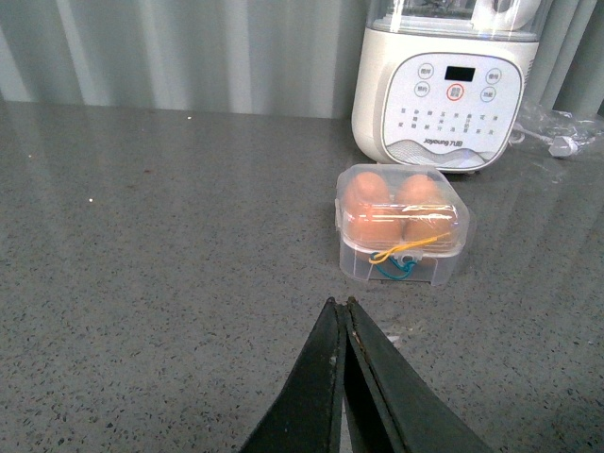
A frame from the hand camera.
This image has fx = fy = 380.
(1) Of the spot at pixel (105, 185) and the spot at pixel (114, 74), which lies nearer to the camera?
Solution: The spot at pixel (105, 185)
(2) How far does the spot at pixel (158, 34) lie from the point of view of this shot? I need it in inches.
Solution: Roughly 27 inches
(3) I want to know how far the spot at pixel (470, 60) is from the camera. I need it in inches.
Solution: Roughly 16 inches
